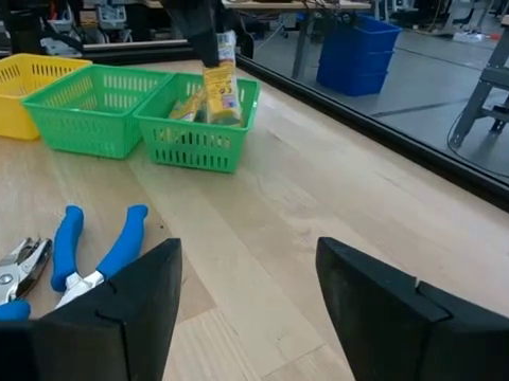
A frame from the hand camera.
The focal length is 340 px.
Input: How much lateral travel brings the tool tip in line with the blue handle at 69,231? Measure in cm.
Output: 11.6 centimetres to the left
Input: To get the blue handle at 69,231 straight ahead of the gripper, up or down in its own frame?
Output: down
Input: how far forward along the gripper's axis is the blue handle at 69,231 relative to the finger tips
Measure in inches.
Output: 4.9 inches
